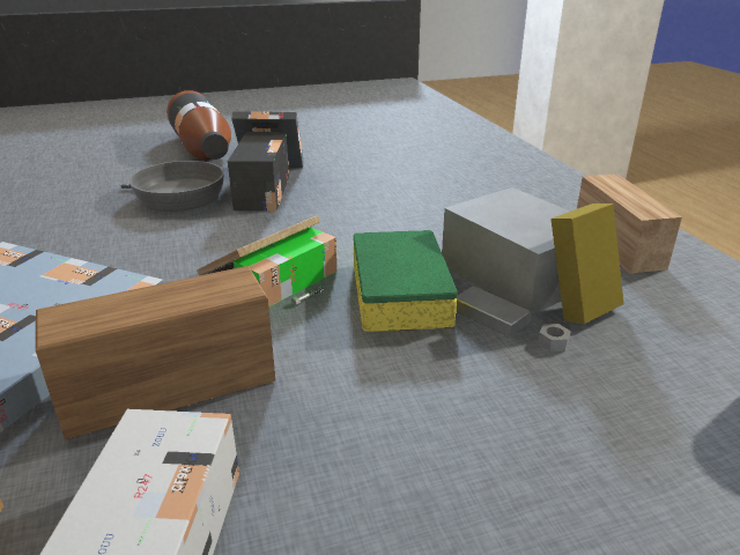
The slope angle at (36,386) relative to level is 90 degrees.
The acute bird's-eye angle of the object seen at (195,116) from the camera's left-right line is 66 degrees.
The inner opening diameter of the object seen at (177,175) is 3.7 inches.
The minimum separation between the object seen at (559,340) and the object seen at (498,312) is 0.6 inches.
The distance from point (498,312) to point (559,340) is 1.9 inches.
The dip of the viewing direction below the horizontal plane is 30 degrees.
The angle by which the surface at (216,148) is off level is 90 degrees.
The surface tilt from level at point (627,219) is 89 degrees.
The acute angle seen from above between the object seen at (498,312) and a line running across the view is 45 degrees.
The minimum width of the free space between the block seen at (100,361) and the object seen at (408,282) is 2.9 inches.
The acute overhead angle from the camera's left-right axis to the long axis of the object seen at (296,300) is 46 degrees.
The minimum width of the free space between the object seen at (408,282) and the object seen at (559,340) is 2.4 inches.
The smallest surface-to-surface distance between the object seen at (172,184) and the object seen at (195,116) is 0.9 inches.
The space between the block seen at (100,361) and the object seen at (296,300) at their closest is 2.2 inches.
